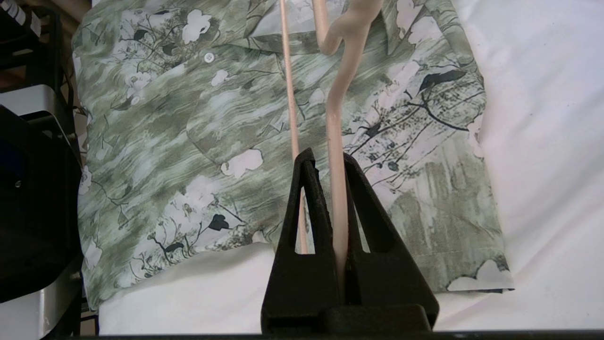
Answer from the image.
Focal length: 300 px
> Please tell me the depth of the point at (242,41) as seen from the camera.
34.7 cm
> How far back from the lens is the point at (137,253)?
29.0 cm
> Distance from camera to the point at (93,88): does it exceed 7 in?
Yes
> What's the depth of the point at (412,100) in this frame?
24.0 cm
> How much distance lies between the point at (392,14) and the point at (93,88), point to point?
39.8 cm
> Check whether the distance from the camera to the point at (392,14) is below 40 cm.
Yes
